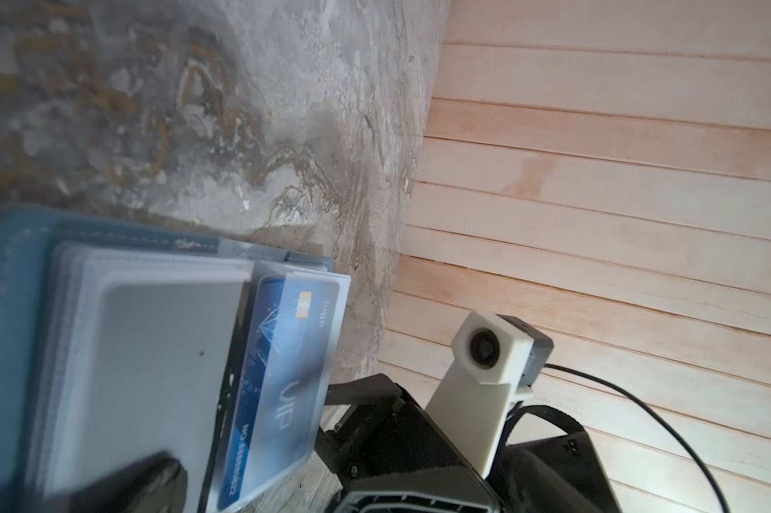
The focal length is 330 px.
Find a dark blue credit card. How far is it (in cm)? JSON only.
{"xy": [277, 416], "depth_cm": 14.3}
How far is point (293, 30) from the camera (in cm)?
12.3
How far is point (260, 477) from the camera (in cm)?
14.3
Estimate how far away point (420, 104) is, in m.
0.40
